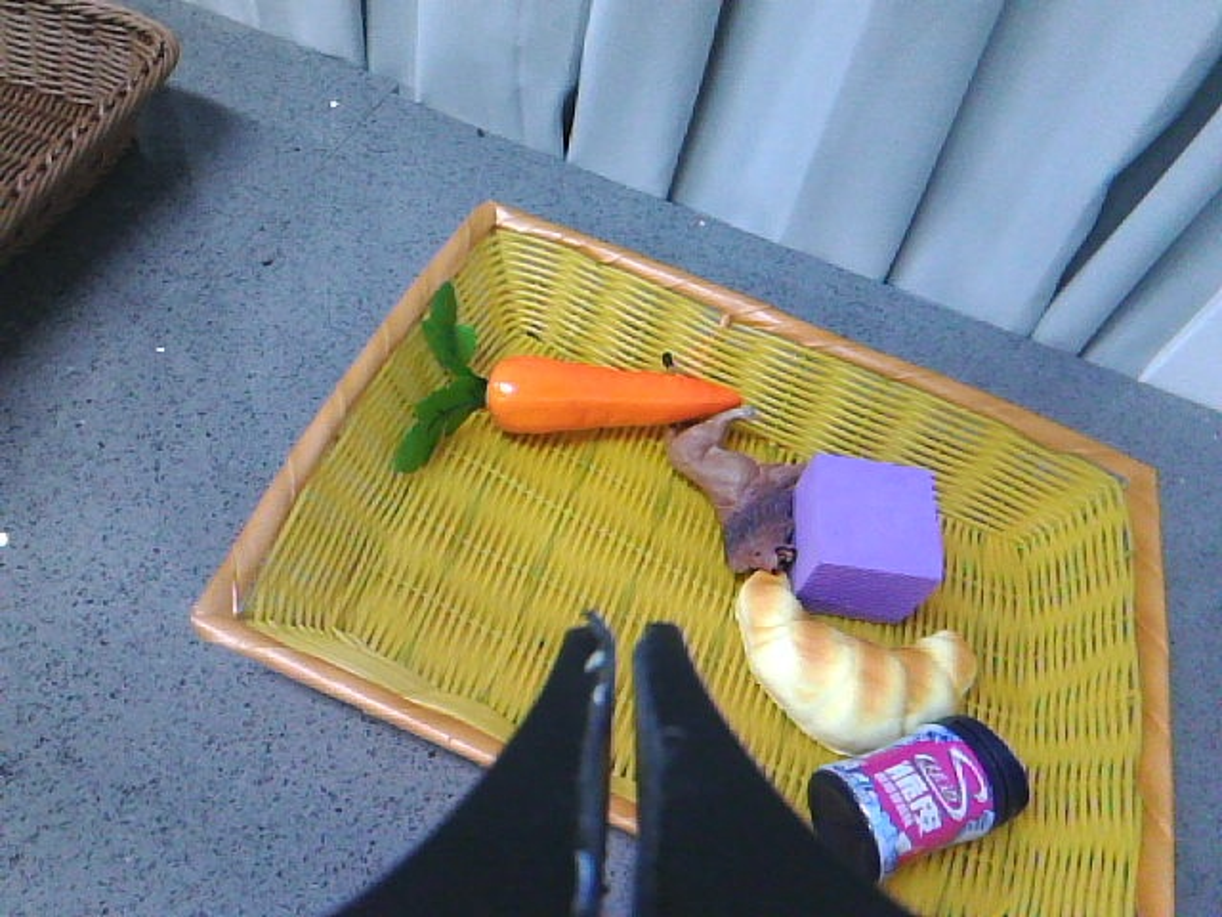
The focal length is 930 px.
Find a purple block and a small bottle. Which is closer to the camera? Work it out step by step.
Purple block: pixel (867, 533), depth: about 43.9 cm
Small bottle: pixel (940, 788), depth: about 38.1 cm
Comparison: 38.1 < 43.9
Answer: small bottle
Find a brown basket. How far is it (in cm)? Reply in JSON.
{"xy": [83, 62], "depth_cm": 56.9}
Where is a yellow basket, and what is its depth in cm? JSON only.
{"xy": [422, 593], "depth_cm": 43.7}
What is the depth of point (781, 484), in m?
0.484
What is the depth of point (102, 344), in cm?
49.8
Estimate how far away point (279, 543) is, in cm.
38.9
